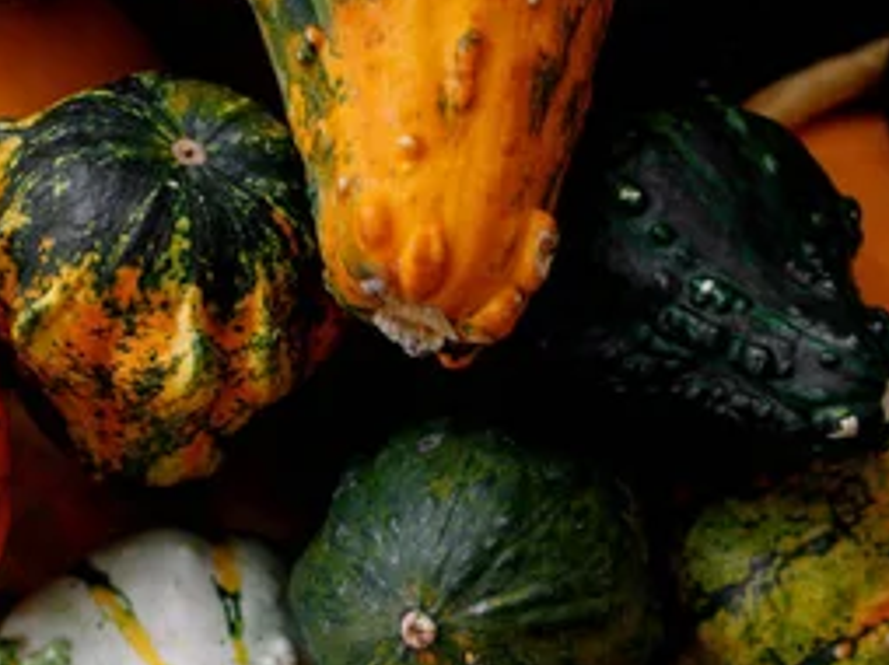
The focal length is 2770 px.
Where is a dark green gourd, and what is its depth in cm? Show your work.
Pixel: (722, 295)
Endpoints: (593, 145), (862, 449)
Apparent size = √((862 − 593)² + (449 − 145)²) = 406 px
Real size ≈ 8.2 cm
Depth = focal length × real size ÷ apparent size = 2770 × 8.2 ÷ 406 = 55.9 cm
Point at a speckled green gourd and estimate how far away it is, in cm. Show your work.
Pixel: (148, 267)
Endpoints: (96, 89), (208, 474)
Apparent size = √((208 − 96)² + (474 − 89)²) = 401 px
Real size ≈ 8.0 cm
Depth = focal length × real size ÷ apparent size = 2770 × 8.0 ÷ 401 = 55.3 cm
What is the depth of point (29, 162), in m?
0.55
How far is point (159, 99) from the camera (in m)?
0.56
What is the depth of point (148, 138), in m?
0.55
